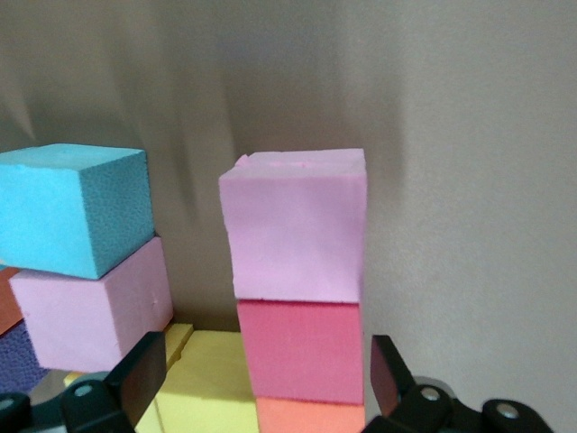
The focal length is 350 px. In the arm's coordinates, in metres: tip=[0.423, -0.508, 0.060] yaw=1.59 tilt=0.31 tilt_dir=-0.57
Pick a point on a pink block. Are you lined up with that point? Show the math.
Pink block: pixel (85, 324)
Going straight down, the gripper lands at: (272, 343)
Error right in the image ≈ -0.110 m
Error up in the image ≈ -0.005 m, after correcting for the viewing angle (in raw pixels, the point is above the landing spot)
Image right, in the arm's axes = (cos(yaw), sin(yaw)) = (cos(1.59), sin(1.59)) = (-0.019, 1.000)
Image up, in the arm's axes = (-sin(yaw), cos(yaw)) = (-1.000, -0.019)
Move = error right × image right + error up × image up = -0.110 × (-0.019, 1.000) + (-0.005) × (-1.000, -0.019) = (0.007, -0.110) m
Goal = tip + move = (0.423, -0.508) + (0.007, -0.110) = (0.430, -0.618) m
Distance to move = √(0.007² + (-0.110)²) = 0.110 m
Lined up (within 0.02 m)? 0.110 ≥ 0.02, so no
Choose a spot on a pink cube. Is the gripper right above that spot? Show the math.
Pink cube: pixel (303, 346)
Going straight down, the gripper lands at: (272, 343)
Error right in the image ≈ 0.015 m
Error up in the image ≈ 0.000 m
Image right, in the arm's axes = (cos(yaw), sin(yaw)) = (cos(1.59), sin(1.59)) = (-0.019, 1.000)
Image up, in the arm's axes = (-sin(yaw), cos(yaw)) = (-1.000, -0.019)
Move = error right × image right + error up × image up = 0.015 × (-0.019, 1.000) + 0.000 × (-1.000, -0.019) = (0.000, 0.015) m
Goal = tip + move = (0.423, -0.508) + (0.000, 0.015) = (0.423, -0.493) m
Distance to move = √(0.000² + 0.015²) = 0.015 m
Lined up (within 0.02 m)? 0.015 < 0.02, so yes
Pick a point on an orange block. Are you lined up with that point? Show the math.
Orange block: pixel (279, 415)
Going straight down, the gripper lands at: (272, 343)
Error right in the image ≈ 0.001 m
Error up in the image ≈ -0.050 m
Image right, in the arm's axes = (cos(yaw), sin(yaw)) = (cos(1.59), sin(1.59)) = (-0.019, 1.000)
Image up, in the arm's axes = (-sin(yaw), cos(yaw)) = (-1.000, -0.019)
Move = error right × image right + error up × image up = 0.001 × (-0.019, 1.000) + (-0.050) × (-1.000, -0.019) = (0.050, 0.002) m
Goal = tip + move = (0.423, -0.508) + (0.050, 0.002) = (0.473, -0.506) m
Distance to move = √(0.050² + 0.002²) = 0.050 m
Lined up (within 0.02 m)? 0.050 ≥ 0.02, so no
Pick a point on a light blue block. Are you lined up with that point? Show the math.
Light blue block: pixel (77, 209)
Going straight down, the gripper lands at: (272, 343)
Error right in the image ≈ -0.096 m
Error up in the image ≈ 0.065 m
Image right, in the arm's axes = (cos(yaw), sin(yaw)) = (cos(1.59), sin(1.59)) = (-0.019, 1.000)
Image up, in the arm's axes = (-sin(yaw), cos(yaw)) = (-1.000, -0.019)
Move = error right × image right + error up × image up = -0.096 × (-0.019, 1.000) + 0.065 × (-1.000, -0.019) = (-0.063, -0.097) m
Goal = tip + move = (0.423, -0.508) + (-0.063, -0.097) = (0.360, -0.605) m
Distance to move = √((-0.063)² + (-0.097)²) = 0.116 m
Lined up (within 0.02 m)? 0.116 ≥ 0.02, so no
